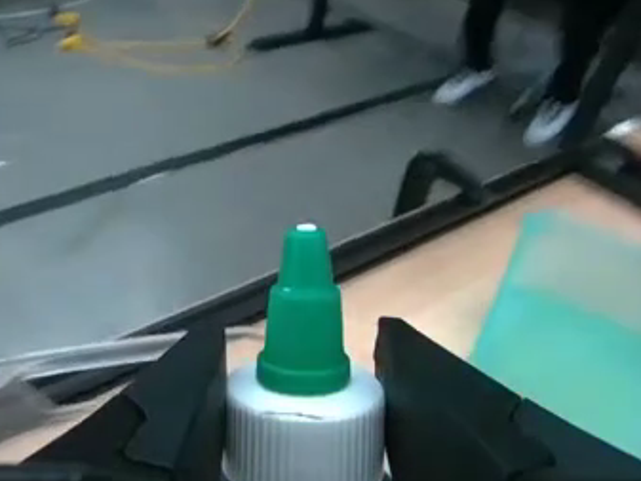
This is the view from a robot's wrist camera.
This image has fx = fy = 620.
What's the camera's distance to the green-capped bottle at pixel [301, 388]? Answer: 9 centimetres.
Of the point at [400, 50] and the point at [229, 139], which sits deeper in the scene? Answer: The point at [400, 50], by depth.
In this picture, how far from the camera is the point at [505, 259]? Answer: That's 53 centimetres.
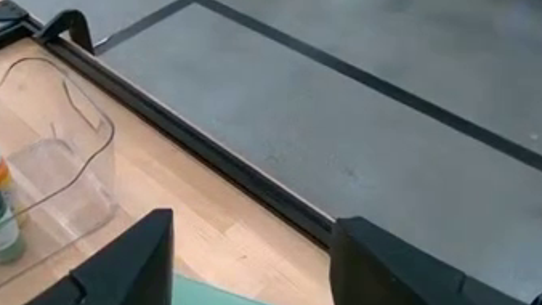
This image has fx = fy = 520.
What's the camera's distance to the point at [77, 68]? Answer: 66 centimetres.
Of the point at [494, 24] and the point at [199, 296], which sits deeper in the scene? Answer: The point at [494, 24], by depth.
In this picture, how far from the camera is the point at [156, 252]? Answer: That's 8 centimetres.
